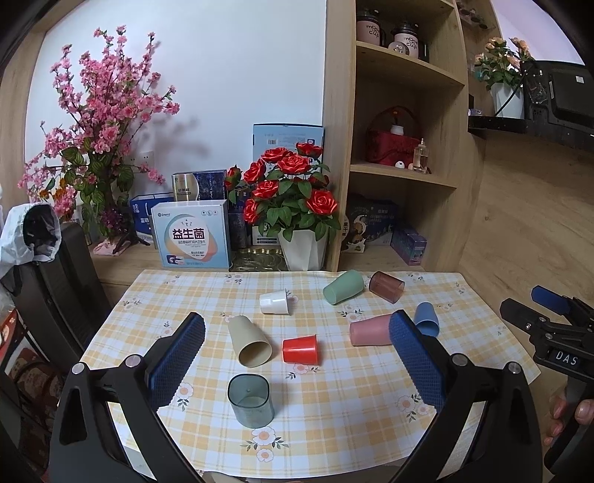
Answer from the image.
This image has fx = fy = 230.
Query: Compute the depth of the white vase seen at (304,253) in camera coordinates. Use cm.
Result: 70.1 cm
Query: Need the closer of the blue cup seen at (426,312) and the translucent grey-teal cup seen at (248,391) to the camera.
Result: the translucent grey-teal cup
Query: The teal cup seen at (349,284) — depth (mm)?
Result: 600 mm
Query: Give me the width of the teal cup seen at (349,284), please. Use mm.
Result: 63 mm
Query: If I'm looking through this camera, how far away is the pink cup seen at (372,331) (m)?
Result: 0.444 m
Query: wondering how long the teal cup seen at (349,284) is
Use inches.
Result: 4.7 in
